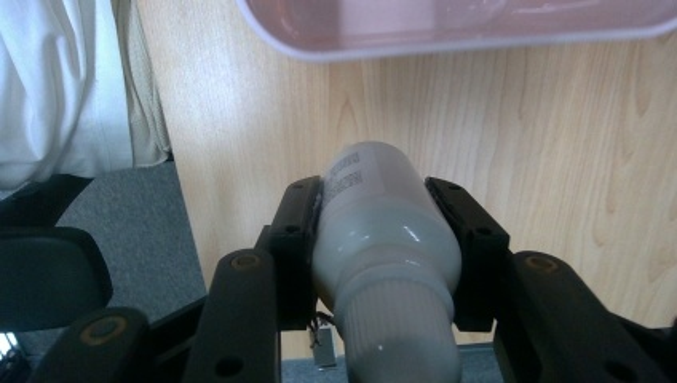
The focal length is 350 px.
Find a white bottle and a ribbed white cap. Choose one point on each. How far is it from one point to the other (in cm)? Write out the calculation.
White bottle: pixel (387, 252), depth ~ 6.8 cm
Ribbed white cap: pixel (393, 313), depth ~ 5.9 cm
Difference across the image ~ 0.9 cm
Depth difference = 6.8 - 5.9 = 0.9 cm
Total distance = sqrt(difference across the image**2 + depth difference**2) = sqrt(0.9**2 + 0.9**2) = 1.3 cm
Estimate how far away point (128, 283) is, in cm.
100.2
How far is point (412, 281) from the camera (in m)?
0.064
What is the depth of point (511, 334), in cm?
6.9
